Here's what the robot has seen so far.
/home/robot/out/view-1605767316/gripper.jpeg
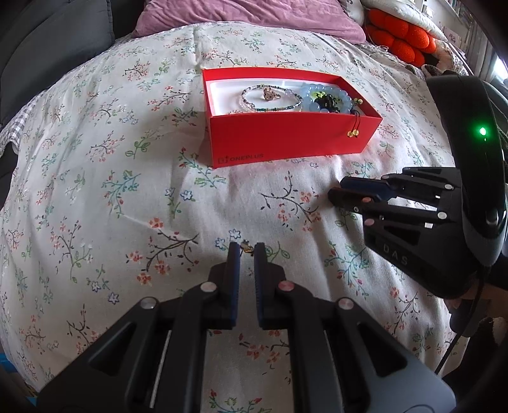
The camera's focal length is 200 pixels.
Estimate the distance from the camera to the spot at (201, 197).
about 15.2 centimetres
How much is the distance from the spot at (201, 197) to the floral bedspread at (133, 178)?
about 7.1 centimetres
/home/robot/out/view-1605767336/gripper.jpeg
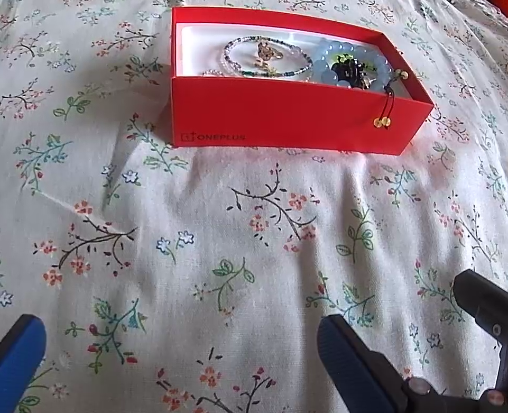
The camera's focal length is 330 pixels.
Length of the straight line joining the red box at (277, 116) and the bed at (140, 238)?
about 10.9 centimetres
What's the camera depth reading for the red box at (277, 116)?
about 19.5 centimetres
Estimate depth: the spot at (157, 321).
about 14.6 centimetres
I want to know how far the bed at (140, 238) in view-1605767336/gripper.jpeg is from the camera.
about 16.5 centimetres
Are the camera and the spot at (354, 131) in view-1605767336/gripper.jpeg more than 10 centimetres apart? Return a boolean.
true
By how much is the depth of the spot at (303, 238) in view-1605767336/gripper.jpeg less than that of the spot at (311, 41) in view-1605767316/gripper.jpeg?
13.7 centimetres
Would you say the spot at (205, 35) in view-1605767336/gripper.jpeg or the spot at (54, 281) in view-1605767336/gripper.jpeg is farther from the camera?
the spot at (205, 35) in view-1605767336/gripper.jpeg
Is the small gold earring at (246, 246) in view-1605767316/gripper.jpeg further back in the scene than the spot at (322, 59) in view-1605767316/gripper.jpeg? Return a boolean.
false
